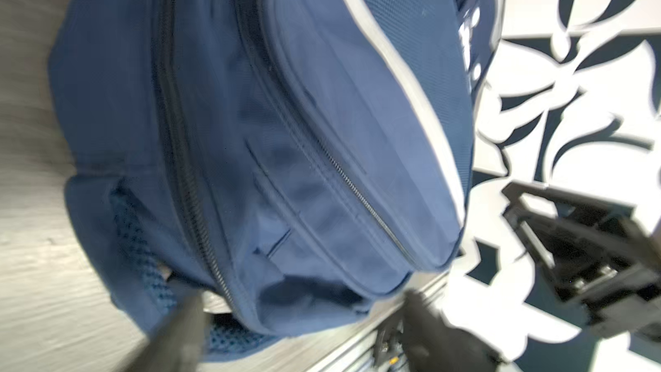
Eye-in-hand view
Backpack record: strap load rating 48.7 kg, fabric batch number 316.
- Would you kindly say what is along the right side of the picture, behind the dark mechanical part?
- It is a flat surface or covering with a bold white and dark blue-green pattern.
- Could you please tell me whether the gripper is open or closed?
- It looks open
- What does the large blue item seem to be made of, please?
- Woven fabric
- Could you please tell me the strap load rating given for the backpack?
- The strap load rating given for the backpack is 48.7 kg.
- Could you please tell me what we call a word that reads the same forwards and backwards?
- A word that reads the same forwards and backwards is called a palindrome.
- To get my fingers lined up with the bag at <279, 105>, which way and how far do I move sideways? In inches, please.
- left by 0.2 inches
- How much do I need to move up or down, in my own frame, to center the gripper on the bag at <279, 105>? In inches, please.
- up by 2.2 inches
